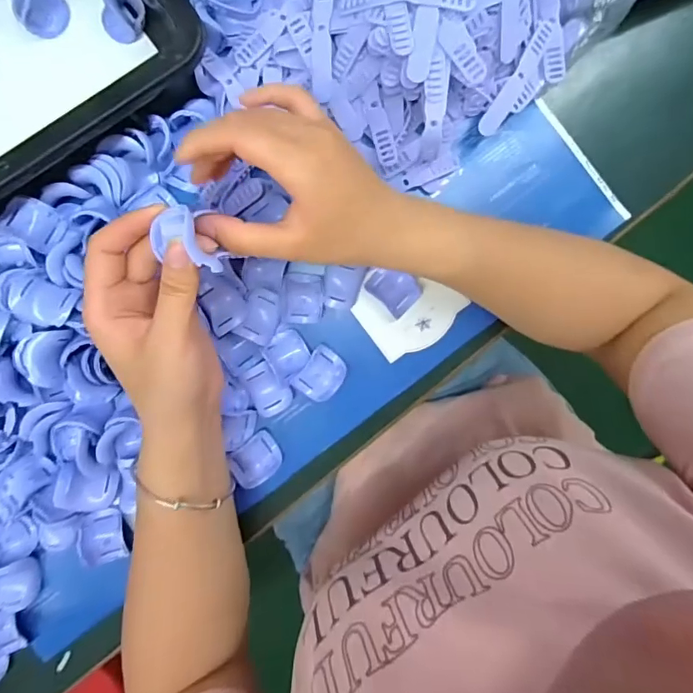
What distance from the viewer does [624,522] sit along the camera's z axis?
0.762 ft

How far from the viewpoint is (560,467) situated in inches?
10.78

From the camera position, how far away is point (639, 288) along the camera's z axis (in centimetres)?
30.2

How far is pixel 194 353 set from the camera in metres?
0.257

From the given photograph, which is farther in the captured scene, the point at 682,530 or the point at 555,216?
the point at 555,216

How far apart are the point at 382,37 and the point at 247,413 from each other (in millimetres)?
279

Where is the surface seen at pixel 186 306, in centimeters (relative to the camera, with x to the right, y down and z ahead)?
(-8.3, -2.3, 24.6)

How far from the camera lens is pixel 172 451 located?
0.949 feet

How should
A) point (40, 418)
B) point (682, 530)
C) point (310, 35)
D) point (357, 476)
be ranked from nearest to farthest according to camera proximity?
point (682, 530)
point (310, 35)
point (40, 418)
point (357, 476)

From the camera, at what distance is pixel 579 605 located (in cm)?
22.3

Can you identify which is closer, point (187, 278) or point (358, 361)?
point (187, 278)

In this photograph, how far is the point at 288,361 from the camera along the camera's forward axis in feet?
1.185

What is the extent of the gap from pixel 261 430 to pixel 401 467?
0.455ft

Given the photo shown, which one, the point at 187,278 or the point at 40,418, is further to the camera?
the point at 40,418

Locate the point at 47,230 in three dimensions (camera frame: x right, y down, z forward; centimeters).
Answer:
(-21.1, -8.4, 32.2)

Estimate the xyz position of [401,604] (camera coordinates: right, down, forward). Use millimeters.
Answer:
(28, 129, 269)

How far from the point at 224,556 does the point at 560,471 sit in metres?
0.219

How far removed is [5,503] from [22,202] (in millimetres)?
212

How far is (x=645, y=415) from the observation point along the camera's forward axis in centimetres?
29.5

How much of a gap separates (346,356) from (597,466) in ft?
0.594

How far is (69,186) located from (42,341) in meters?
0.110

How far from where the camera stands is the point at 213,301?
349 mm

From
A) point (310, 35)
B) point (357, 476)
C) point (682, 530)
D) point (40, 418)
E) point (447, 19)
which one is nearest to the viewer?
point (682, 530)
